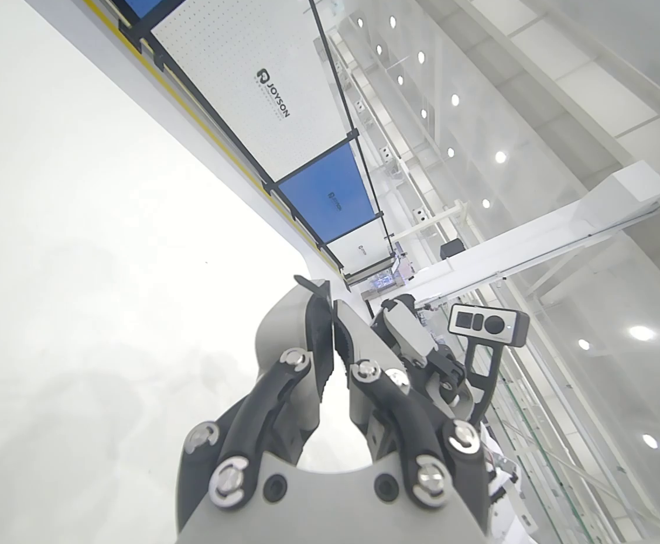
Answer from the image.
> Ranking the surface at [395, 122] and the surface at [353, 173] by distance from the camera, which comes out farther?
The surface at [395, 122] is more distant.
> Ranking the surface at [567, 515] and the surface at [199, 277] by distance from the camera, which comes out farther?
The surface at [567, 515] is more distant.
> Ranking the surface at [426, 166] and the surface at [620, 159] by distance from the camera, which comes out farther?
The surface at [426, 166] is more distant.
> If I'm looking through this camera, how far away is the surface at [467, 200]?
Close to 547 cm.
> What's the straight distance from the surface at [620, 159] over to the surface at [426, 166]?
That's roughly 352 cm.
